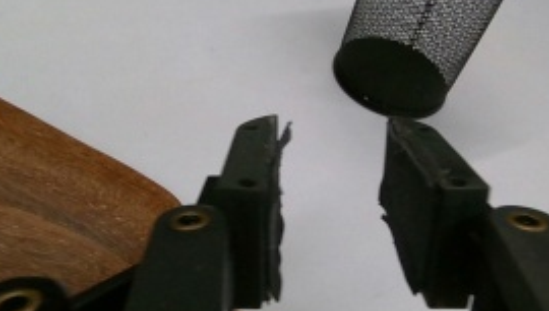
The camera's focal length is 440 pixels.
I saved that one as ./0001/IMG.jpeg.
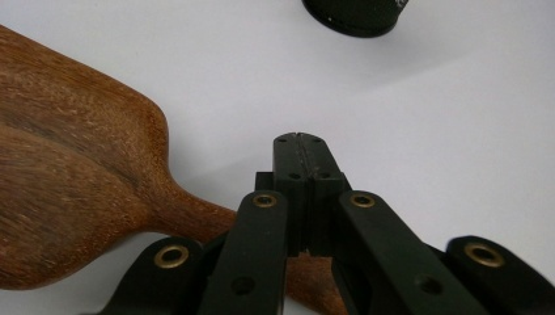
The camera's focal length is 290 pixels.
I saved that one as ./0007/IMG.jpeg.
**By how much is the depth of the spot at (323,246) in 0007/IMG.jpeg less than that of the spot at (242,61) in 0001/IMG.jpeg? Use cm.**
21.6

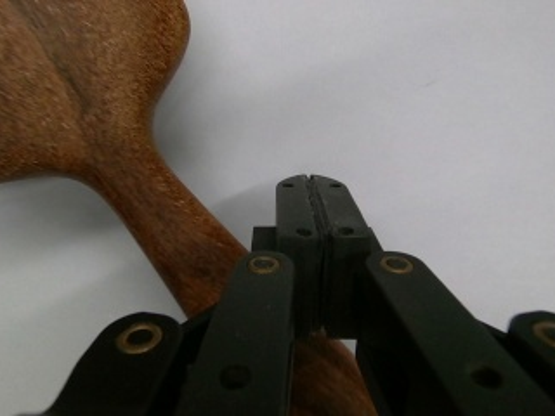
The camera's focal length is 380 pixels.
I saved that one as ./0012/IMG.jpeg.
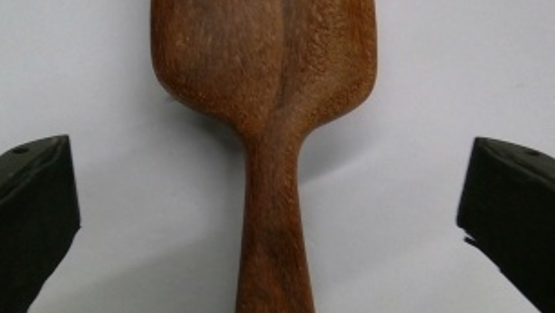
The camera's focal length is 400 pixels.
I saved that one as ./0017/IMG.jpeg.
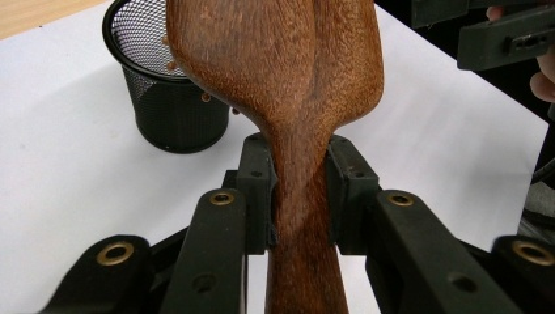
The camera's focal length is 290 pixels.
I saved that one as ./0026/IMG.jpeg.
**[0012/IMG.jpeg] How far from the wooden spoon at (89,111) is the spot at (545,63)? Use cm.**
16.2

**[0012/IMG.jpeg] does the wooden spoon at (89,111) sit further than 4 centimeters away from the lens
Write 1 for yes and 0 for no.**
1

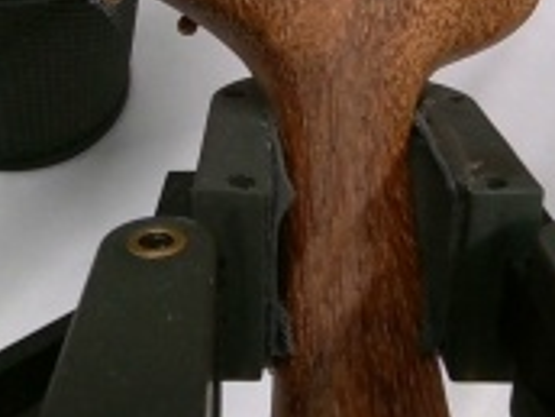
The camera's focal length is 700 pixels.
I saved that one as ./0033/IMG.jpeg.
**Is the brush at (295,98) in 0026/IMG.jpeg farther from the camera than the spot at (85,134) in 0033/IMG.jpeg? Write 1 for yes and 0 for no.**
0

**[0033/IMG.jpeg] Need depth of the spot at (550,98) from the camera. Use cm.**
32.4

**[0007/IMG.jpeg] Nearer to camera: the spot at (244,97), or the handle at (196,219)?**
handle at (196,219)

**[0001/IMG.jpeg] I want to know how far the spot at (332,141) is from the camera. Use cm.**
26.3

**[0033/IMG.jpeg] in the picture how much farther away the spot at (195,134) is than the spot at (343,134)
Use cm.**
19.4

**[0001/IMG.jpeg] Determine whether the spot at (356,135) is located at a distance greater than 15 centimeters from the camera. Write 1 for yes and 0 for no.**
1

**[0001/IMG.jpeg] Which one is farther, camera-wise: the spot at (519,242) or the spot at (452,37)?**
spot at (452,37)

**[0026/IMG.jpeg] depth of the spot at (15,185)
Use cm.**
20.8

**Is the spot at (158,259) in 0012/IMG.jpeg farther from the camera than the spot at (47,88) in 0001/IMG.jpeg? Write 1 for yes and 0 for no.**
0

